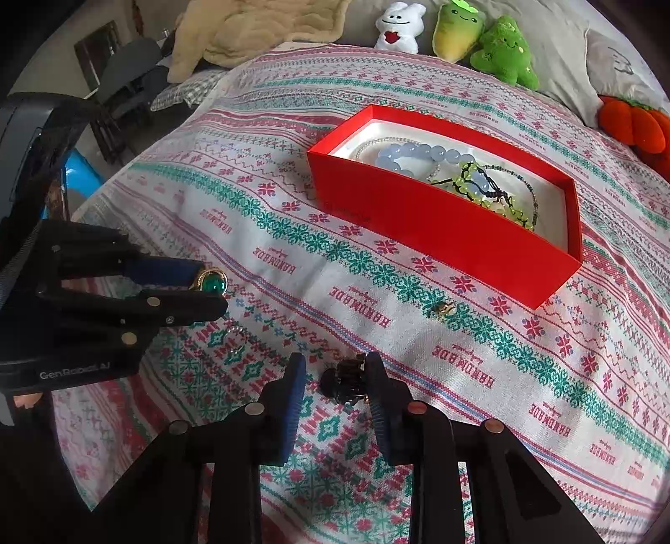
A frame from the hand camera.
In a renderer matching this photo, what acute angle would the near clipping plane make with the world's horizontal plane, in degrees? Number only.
35
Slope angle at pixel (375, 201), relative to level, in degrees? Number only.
89
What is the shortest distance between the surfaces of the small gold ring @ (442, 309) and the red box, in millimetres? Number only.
25
